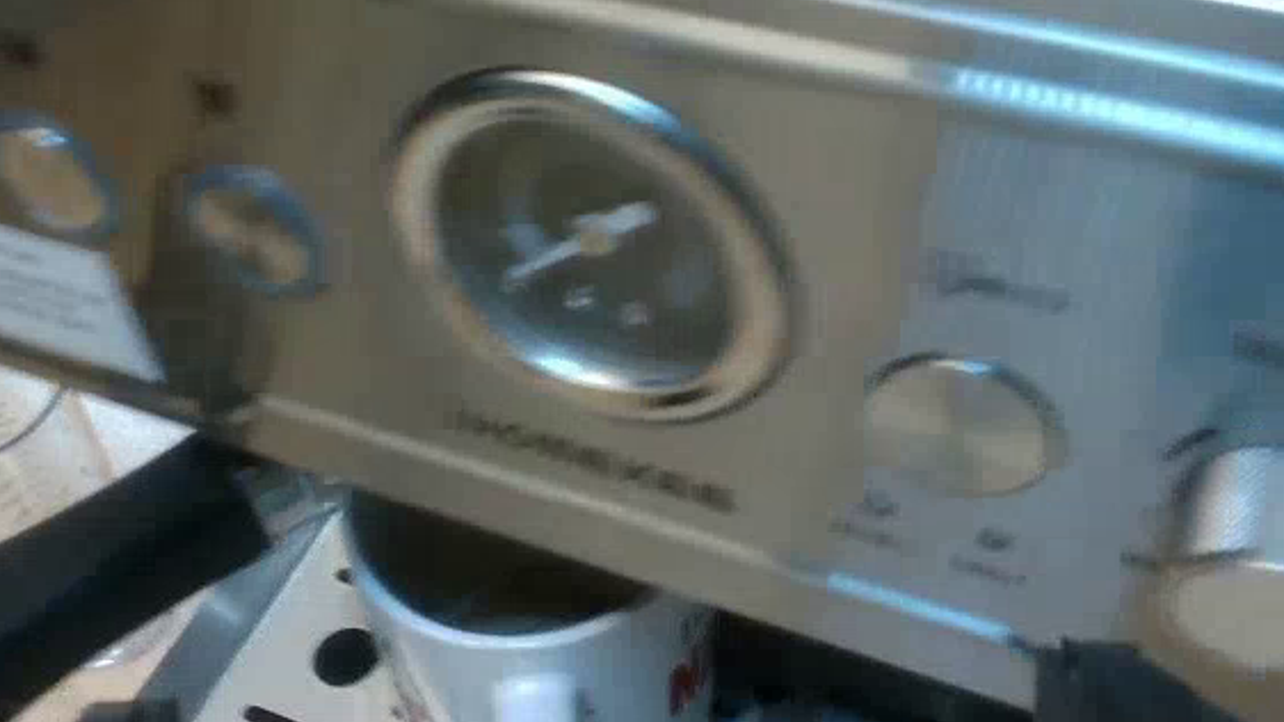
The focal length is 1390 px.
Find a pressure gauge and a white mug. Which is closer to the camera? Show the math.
Pressure gauge: pixel (583, 241), depth: about 15.2 cm
White mug: pixel (554, 675), depth: about 27.9 cm
Comparison: 15.2 < 27.9
Answer: pressure gauge
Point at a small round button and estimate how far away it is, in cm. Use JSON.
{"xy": [51, 172], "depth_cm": 17.6}
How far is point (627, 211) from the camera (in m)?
0.146
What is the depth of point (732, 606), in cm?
18.5
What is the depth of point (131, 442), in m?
0.507
